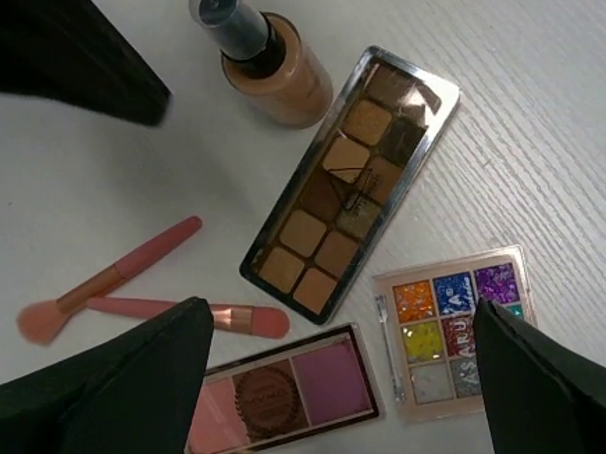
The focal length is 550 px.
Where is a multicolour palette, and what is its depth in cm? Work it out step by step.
Location: (427, 303)
Edges: (446, 263), (476, 410)
Size in pixels = √((476 − 446)² + (410 − 263)²) = 150 px
Actual size ≈ 6.8 cm
Distance from the camera = focal length × actual size / size in pixels = 550 × 6.8 / 150 = 24.9 cm
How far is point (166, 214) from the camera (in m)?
0.29
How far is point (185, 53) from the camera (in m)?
0.29
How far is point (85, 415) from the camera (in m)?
0.08
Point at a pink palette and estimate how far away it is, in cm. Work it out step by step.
Location: (303, 389)
Edges: (258, 355), (284, 443)
Size in pixels = √((284 − 258)² + (443 − 355)²) = 92 px
Actual size ≈ 4.4 cm
Distance from the camera = focal length × actual size / size in pixels = 550 × 4.4 / 92 = 26.3 cm
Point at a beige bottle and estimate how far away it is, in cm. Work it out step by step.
Location: (270, 64)
Edges: (229, 81), (288, 23)
Size in pixels = √((288 − 229)² + (81 − 23)²) = 83 px
Actual size ≈ 3.5 cm
Distance from the camera = focal length × actual size / size in pixels = 550 × 3.5 / 83 = 23.2 cm
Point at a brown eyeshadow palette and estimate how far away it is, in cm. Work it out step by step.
Location: (371, 146)
Edges: (280, 301), (416, 68)
Size in pixels = √((416 − 280)² + (301 − 68)²) = 270 px
Actual size ≈ 13.0 cm
Distance from the camera = focal length × actual size / size in pixels = 550 × 13.0 / 270 = 26.5 cm
